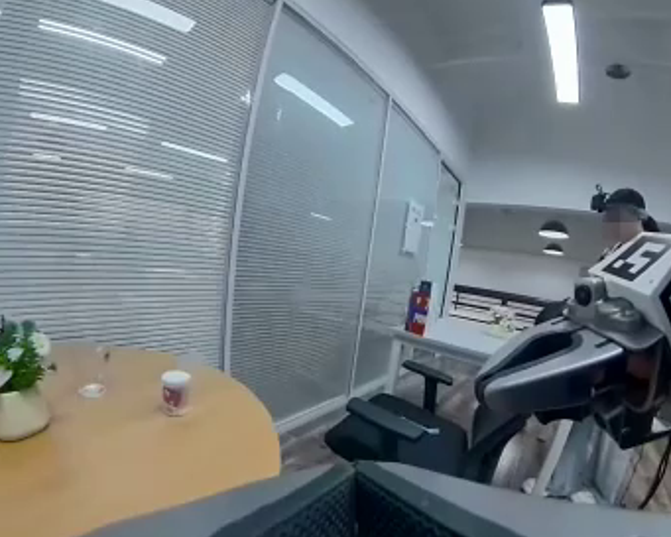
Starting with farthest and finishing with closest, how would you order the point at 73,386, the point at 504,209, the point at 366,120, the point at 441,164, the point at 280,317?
the point at 504,209
the point at 441,164
the point at 366,120
the point at 280,317
the point at 73,386

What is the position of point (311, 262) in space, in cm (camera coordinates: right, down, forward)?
(-13.6, -3.5, 170.7)

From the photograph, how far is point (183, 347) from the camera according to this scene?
1142 millimetres

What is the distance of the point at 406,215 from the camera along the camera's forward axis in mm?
2553

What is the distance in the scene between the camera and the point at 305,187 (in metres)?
1.61

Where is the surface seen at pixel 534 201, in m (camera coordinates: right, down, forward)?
(2.483, -0.906, 3.319)

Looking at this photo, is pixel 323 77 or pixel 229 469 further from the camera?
pixel 323 77

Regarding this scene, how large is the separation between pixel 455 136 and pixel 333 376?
10.117 feet

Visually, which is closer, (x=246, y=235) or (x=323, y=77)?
(x=246, y=235)

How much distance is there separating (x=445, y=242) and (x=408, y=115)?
5.394 feet

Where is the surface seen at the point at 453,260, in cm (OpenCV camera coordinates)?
(150.5, -12.2, 364.2)

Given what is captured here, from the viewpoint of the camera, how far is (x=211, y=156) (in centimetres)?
117.5

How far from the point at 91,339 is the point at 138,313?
0.641 feet

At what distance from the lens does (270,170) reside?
4.641 ft

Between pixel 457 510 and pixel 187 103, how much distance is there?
1385 mm

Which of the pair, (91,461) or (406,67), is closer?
(91,461)

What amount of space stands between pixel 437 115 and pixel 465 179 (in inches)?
44.82

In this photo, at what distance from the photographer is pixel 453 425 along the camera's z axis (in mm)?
1118

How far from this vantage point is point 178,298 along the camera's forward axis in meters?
1.12

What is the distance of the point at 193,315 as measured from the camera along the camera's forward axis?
1174 millimetres

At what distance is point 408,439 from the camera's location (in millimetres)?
709

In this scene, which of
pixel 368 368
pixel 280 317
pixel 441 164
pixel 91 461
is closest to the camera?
pixel 91 461

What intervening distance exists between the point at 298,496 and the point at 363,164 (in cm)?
208.6
